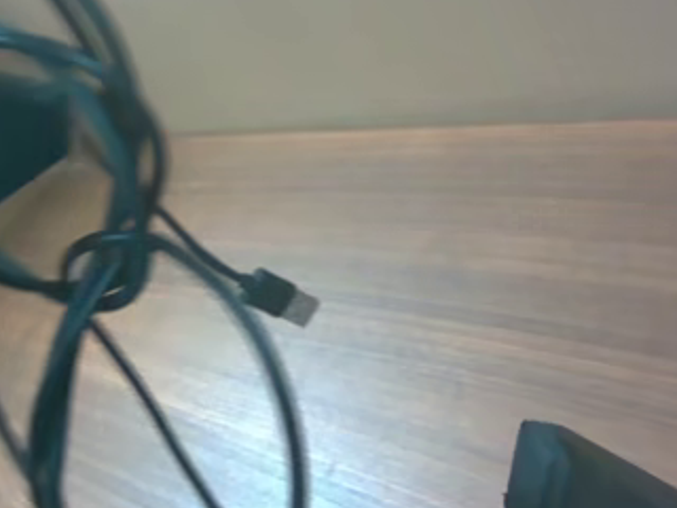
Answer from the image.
Query: Is point (81, 473) farther from the camera than point (92, 208), or is it the other way around?
Result: point (92, 208)
Query: Is point (244, 447) farther from the camera than point (72, 178), or is it the other way around?
Result: point (72, 178)
Query: I need to know: is point (358, 276) over 0.4 metres from the camera?
Result: Yes.
Query: Let me know the depth of point (534, 233). [m] Just the number.
Result: 0.601
Query: At what distance from the camera does point (400, 329) appear? [m] Just the number.
Result: 0.588
Query: How far is point (400, 329) from point (358, 276)? [m] Just the number.
Result: 0.079
Query: What distance separates point (72, 178) from point (534, 233)? [m] Just the number.
Result: 0.735
